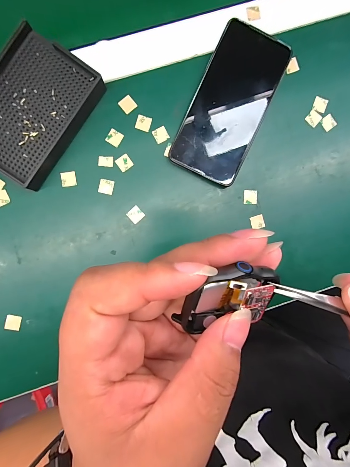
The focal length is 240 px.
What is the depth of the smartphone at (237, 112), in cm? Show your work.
Opposite edges: (263, 31), (196, 174)
Physical size parallel to the image plane ≈ 17.3 cm
Size in the image = sqrt((263 - 196)^2 + (174 - 31)^2) = 158 px
Depth = focal length * physical size / size in the image = 240 * 17.3 / 158 = 26.3 cm
